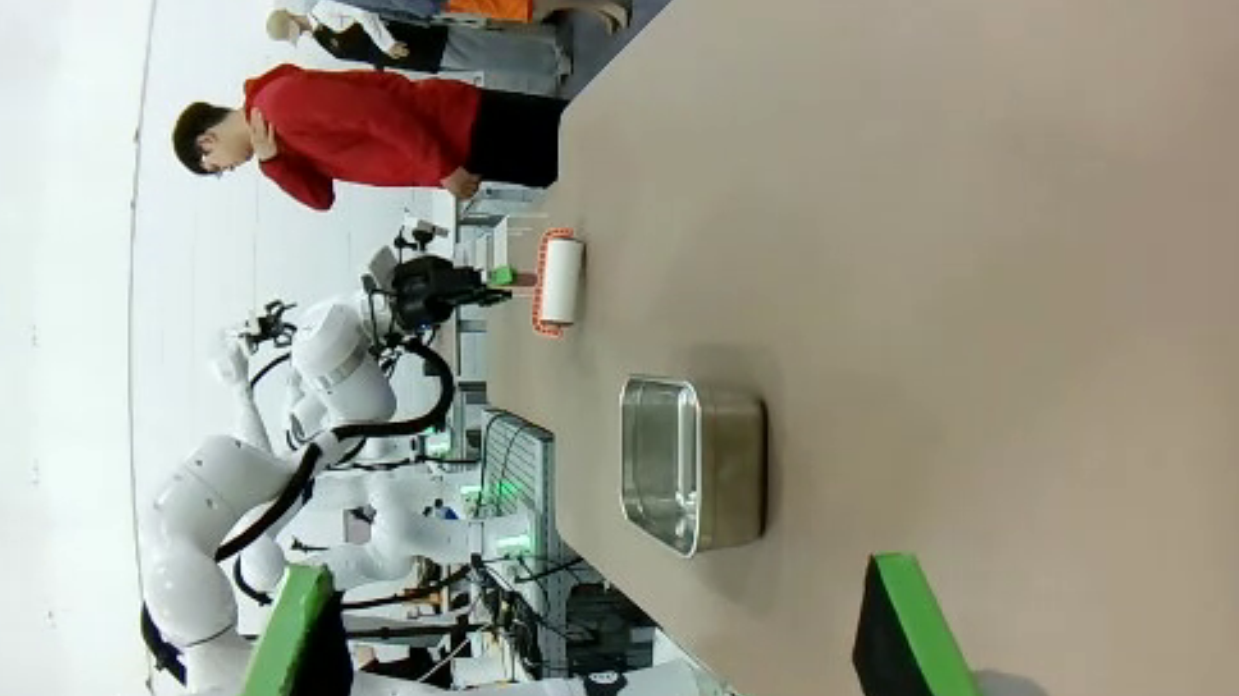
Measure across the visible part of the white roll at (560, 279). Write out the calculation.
Actual size ~ 10.4 cm
Edge pixels: (556, 323), (565, 239)
Apparent size = sqrt((565 - 556)**2 + (323 - 239)**2) = 84 px
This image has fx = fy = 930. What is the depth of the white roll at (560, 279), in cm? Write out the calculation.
Distance from the camera = focal length * actual size / apparent size = 930 * 10.4 / 84 = 115.1 cm
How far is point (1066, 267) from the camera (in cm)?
36.6
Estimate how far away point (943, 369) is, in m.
0.451
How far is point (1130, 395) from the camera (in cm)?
33.0
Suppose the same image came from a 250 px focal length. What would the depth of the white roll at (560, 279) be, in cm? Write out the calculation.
Distance from the camera = focal length * actual size / apparent size = 250 * 10.4 / 84 = 31.0 cm
